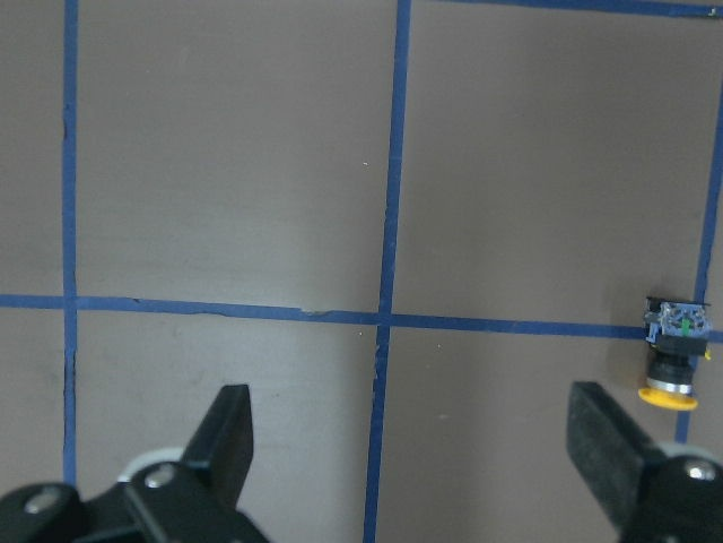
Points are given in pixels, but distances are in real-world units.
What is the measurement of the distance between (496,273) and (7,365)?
380 millimetres

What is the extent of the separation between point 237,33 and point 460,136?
17.5cm

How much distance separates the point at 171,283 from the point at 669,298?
0.38 meters

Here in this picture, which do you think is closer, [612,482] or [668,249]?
[612,482]

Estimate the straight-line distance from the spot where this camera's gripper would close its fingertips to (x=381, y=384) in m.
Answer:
0.25

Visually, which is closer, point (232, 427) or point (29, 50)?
point (232, 427)

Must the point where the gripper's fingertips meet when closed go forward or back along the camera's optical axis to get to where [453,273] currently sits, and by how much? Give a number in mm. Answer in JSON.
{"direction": "forward", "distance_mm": 239}

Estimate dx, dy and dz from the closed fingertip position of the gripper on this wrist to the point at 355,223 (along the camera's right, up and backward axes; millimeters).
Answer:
(-23, 73, -234)

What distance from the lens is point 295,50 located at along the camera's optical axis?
0.38 meters

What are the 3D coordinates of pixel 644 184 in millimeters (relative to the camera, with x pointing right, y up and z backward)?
(203, 63, -391)

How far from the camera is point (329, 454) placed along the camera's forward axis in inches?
16.29

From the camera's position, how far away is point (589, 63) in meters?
0.38

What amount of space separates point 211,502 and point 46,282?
0.38 m

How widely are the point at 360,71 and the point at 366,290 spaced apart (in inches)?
6.25

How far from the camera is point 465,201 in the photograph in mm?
392

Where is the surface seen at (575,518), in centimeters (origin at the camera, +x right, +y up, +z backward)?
(16.4, -19.9, -42.1)

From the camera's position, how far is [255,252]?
15.55 inches

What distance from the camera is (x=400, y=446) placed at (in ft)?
1.36

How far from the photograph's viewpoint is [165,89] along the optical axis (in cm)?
38.0

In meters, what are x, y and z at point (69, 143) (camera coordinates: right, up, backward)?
(-0.220, 0.092, -0.385)

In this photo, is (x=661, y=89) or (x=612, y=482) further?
(x=661, y=89)

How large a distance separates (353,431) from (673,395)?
0.780 feet

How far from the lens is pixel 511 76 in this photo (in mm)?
381

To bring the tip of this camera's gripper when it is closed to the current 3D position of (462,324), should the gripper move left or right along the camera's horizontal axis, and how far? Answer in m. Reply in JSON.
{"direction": "right", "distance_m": 0.058}

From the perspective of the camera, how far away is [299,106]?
383 mm
